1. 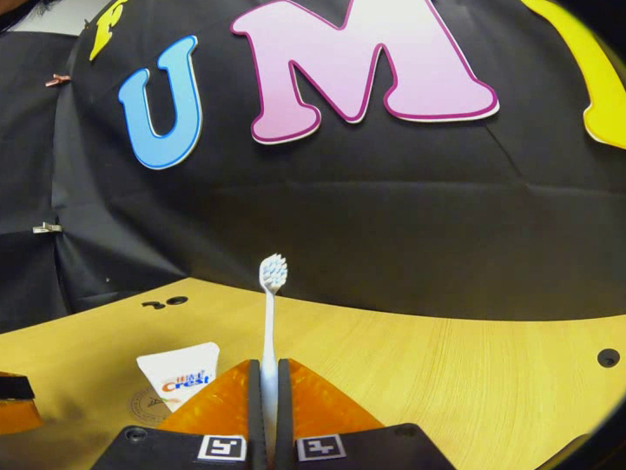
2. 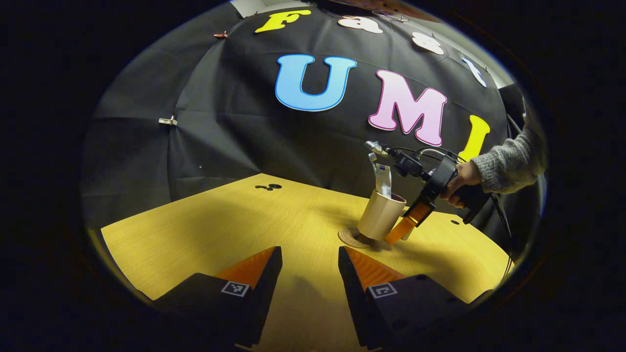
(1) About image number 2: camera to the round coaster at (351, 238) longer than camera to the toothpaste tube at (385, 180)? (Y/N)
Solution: Y
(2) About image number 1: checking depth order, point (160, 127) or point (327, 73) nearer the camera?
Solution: point (327, 73)
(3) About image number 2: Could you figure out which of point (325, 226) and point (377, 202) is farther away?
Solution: point (325, 226)
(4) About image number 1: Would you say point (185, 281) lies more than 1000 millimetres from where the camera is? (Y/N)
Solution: N
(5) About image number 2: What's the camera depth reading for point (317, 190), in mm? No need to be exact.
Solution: 671
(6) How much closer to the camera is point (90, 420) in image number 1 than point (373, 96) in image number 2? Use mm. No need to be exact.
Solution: 333
